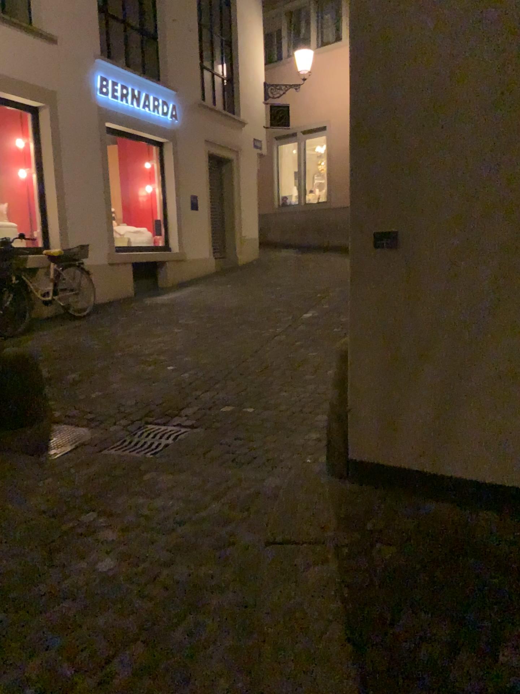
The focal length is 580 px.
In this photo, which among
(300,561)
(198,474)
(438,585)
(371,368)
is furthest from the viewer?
(198,474)

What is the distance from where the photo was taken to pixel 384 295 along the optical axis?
8.50ft

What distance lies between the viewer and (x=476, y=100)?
7.46 ft

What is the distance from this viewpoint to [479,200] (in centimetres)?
232

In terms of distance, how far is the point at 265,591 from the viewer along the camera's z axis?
2055 mm

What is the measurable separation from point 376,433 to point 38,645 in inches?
63.8

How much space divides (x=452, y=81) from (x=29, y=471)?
2.96m

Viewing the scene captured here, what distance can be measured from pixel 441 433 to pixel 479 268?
740 mm

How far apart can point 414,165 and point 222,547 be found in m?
1.79

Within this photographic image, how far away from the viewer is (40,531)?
8.65ft

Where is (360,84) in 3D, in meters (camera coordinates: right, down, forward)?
(0.44, -1.10, 2.49)

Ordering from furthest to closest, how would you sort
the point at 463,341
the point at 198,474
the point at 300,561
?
the point at 198,474
the point at 463,341
the point at 300,561

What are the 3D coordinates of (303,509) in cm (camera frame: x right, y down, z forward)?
(20, 77, 261)

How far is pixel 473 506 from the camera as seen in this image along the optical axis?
2.49 m

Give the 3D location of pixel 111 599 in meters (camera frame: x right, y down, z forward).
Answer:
(-0.54, 0.95, 2.11)

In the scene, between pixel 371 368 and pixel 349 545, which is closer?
pixel 349 545

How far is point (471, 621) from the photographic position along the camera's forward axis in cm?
179

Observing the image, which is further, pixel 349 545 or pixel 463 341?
pixel 463 341

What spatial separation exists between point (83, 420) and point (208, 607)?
2.40 metres

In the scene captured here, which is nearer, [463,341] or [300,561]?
[300,561]

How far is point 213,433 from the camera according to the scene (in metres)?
3.76

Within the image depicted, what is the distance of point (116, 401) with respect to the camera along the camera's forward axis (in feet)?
14.8

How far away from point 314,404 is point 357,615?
2.37 m
